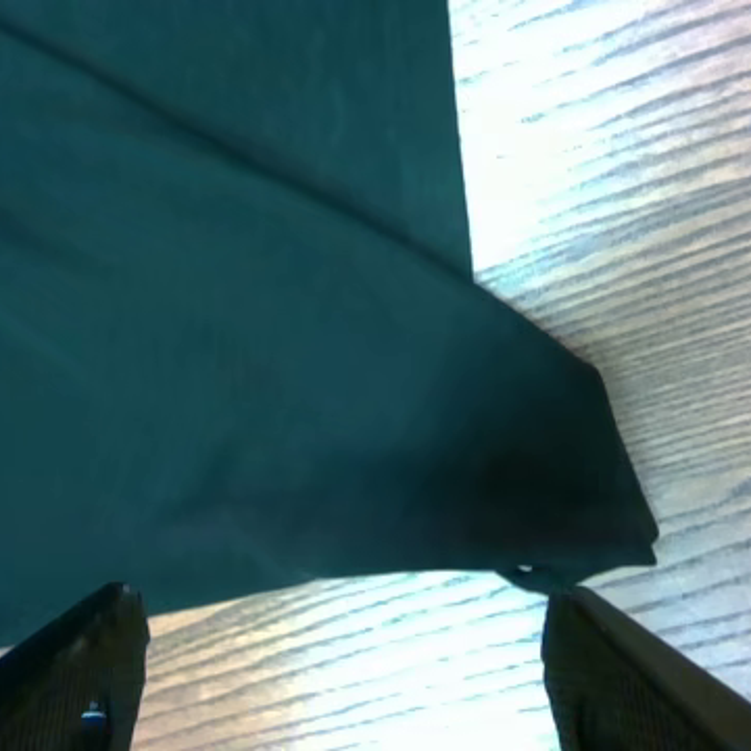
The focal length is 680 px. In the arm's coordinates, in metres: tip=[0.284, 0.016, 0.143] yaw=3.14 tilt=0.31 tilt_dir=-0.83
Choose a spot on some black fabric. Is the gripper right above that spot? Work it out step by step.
Black fabric: pixel (101, 345)
Where the gripper would land: (436, 388)
Error right in the picture ~ -0.132 m
Error up in the picture ~ 0.010 m
Picture right, in the arm's axes = (cos(yaw), sin(yaw)) = (cos(3.14), sin(3.14)) = (-1.000, 0.002)
Picture up, in the arm's axes = (-sin(yaw), cos(yaw)) = (-0.002, -1.000)
Move = error right * picture right + error up * picture up = -0.132 * (-1.000, 0.002) + 0.010 * (-0.002, -1.000) = (0.132, -0.010) m
Target = tip + move = (0.284, 0.016) + (0.132, -0.010) = (0.416, 0.006) m
Distance to move = sqrt(0.132**2 + (-0.010)**2) = 0.132 m
Lined up (within 0.02 m)? 0.132 >= 0.02, so no
